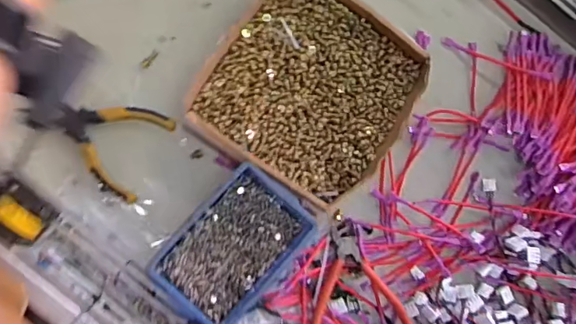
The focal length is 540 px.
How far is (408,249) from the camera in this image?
1.900 ft

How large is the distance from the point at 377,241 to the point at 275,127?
0.17 metres

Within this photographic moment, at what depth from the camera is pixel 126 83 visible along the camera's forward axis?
21.94 inches

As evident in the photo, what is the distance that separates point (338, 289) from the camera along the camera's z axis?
563 mm

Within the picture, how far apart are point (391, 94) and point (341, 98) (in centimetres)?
5.2

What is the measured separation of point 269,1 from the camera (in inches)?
22.51

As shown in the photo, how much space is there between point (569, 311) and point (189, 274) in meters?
0.40

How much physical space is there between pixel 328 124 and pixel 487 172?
0.19 m

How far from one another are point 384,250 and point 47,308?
33.8 cm

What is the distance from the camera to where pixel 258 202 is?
547 mm

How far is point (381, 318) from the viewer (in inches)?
22.23

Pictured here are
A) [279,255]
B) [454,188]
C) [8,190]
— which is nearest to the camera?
[8,190]

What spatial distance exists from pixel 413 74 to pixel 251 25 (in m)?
0.18

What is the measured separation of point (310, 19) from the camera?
1.894ft

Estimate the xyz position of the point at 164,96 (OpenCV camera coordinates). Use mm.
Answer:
(-132, -70, 565)

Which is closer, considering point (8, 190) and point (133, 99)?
point (8, 190)

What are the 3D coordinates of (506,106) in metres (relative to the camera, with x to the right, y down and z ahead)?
(0.241, -0.061, 0.619)

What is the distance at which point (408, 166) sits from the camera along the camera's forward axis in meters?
0.60

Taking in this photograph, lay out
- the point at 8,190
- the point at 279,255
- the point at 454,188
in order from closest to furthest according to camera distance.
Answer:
the point at 8,190, the point at 279,255, the point at 454,188

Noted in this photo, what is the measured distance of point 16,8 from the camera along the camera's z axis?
0.33 metres

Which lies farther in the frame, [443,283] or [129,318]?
[443,283]

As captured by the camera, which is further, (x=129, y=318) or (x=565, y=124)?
(x=565, y=124)

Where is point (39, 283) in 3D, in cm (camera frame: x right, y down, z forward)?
(-21.3, 10.4, 43.9)
